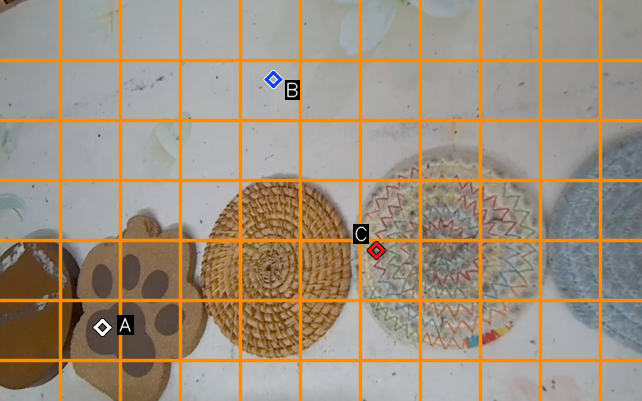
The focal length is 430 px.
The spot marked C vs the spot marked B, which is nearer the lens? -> the spot marked C
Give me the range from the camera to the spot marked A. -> 31.2 centimeters
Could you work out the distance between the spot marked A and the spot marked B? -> 20.8 centimeters
